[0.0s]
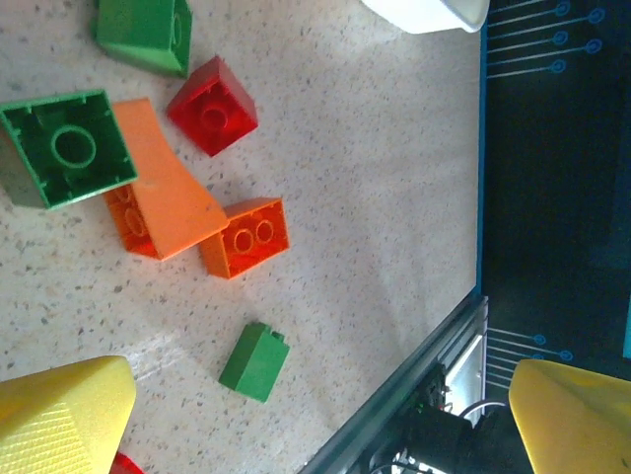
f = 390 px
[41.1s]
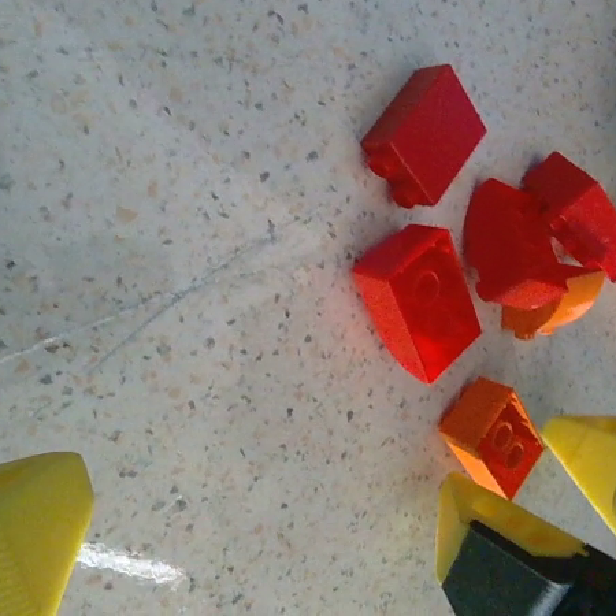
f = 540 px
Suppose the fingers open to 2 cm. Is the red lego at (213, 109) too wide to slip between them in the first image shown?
yes
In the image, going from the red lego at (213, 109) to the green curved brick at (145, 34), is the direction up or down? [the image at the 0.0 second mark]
up
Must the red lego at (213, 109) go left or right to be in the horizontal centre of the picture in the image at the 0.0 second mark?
right
